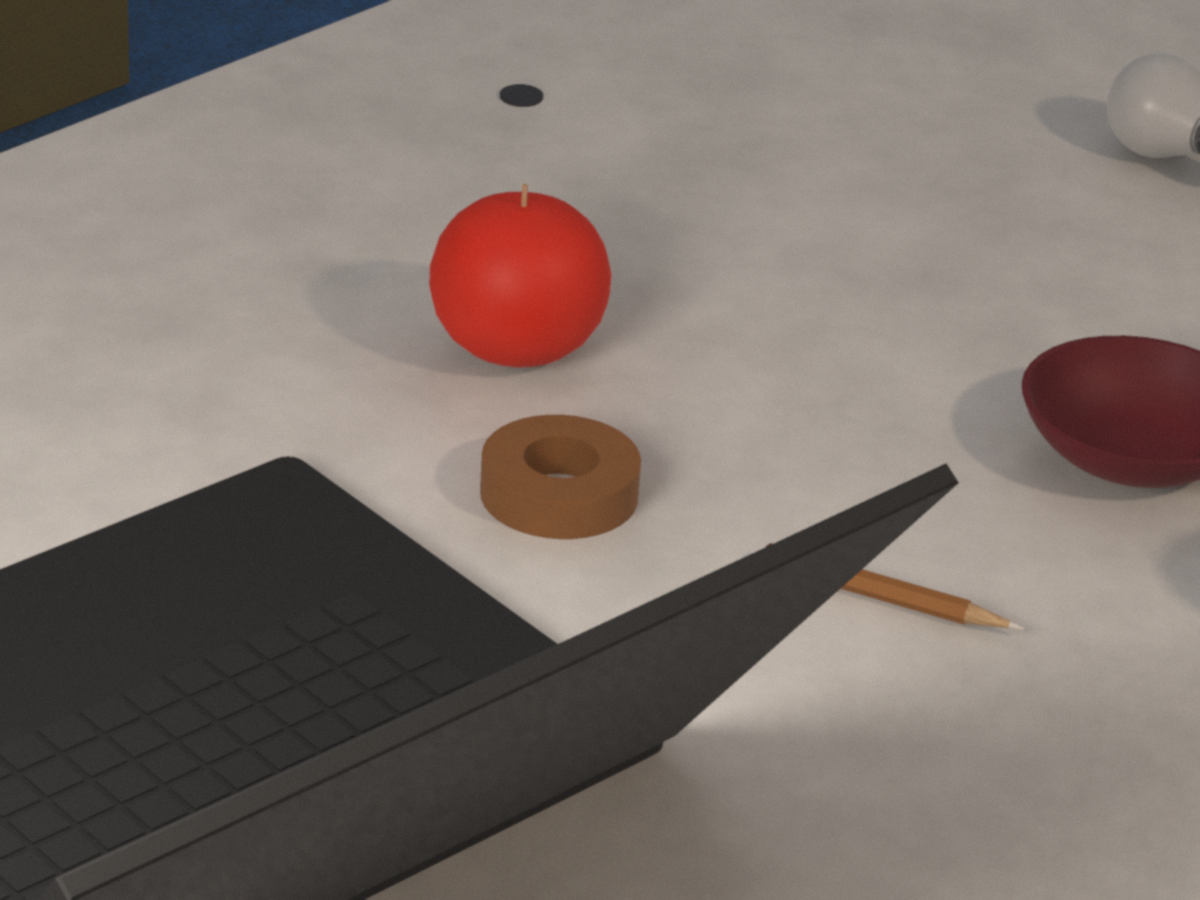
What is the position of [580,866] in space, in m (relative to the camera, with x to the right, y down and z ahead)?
(-0.007, 0.151, 1.273)

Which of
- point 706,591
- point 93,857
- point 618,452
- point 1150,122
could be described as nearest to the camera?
point 706,591

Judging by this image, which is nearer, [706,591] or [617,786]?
[706,591]

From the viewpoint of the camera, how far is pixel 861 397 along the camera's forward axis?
1558 mm

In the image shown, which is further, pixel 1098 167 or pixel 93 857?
pixel 1098 167

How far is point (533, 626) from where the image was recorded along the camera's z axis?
4.515 ft

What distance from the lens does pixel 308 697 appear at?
1329mm

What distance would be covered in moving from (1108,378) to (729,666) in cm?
37.4

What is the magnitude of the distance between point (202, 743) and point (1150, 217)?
629mm

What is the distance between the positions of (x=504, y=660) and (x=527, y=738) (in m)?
0.217

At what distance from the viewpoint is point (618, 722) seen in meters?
1.219

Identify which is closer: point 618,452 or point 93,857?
point 93,857

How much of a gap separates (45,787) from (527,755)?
0.671 feet

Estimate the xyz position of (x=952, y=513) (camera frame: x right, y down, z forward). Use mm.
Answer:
(149, 27, 1483)

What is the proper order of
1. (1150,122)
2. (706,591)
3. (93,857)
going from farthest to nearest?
(1150,122) > (93,857) > (706,591)

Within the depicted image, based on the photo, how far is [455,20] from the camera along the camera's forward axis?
185.6 centimetres

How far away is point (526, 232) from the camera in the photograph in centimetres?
152.1

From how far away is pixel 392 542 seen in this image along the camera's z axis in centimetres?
142.0

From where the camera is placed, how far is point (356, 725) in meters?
1.314

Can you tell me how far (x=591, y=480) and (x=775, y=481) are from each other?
0.089 meters

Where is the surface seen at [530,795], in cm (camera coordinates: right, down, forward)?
(-2.5, 12.4, 125.9)

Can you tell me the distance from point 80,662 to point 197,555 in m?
0.084

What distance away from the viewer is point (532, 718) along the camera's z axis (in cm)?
110.9
